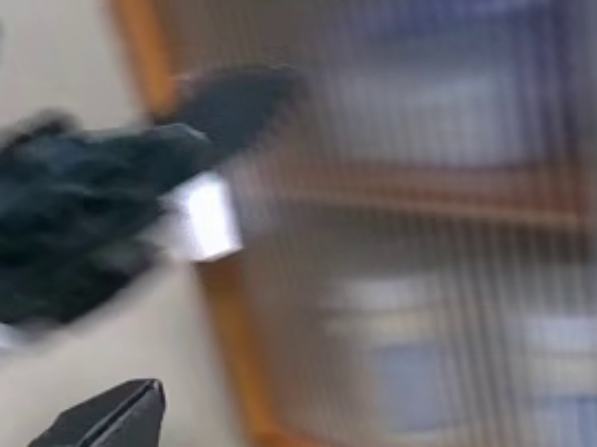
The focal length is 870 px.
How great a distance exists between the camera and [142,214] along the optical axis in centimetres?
27.2

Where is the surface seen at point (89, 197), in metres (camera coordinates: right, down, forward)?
(-0.066, -0.008, 0.271)

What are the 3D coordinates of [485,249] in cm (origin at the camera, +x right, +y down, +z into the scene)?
(7.4, 1.1, 34.1)

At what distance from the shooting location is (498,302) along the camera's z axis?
34.4cm

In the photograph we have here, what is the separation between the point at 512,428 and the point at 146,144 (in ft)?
0.648

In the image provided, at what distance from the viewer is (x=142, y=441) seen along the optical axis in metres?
0.102

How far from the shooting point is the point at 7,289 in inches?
11.31

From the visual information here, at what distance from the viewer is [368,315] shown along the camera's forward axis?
0.404m

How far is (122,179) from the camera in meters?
0.271

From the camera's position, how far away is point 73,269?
284 mm

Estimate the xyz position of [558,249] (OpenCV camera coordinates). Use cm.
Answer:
(9.5, 1.0, 31.5)

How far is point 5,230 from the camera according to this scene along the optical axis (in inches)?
10.91

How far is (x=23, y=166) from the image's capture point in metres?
0.280
